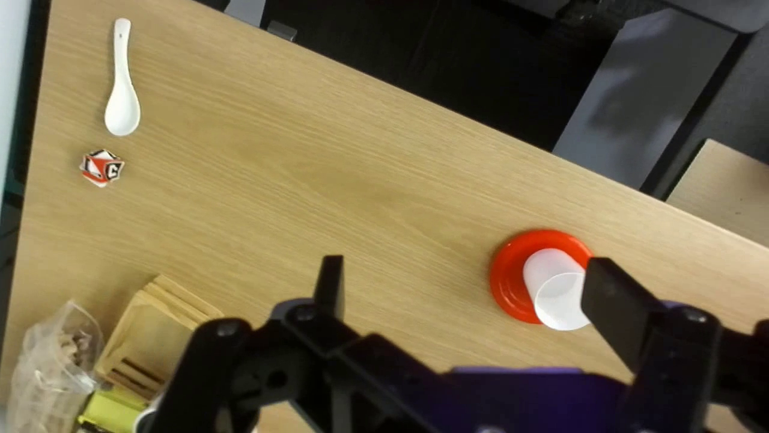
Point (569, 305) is 5cm above the table.
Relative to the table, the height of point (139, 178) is 0cm.
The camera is 55cm above the table.
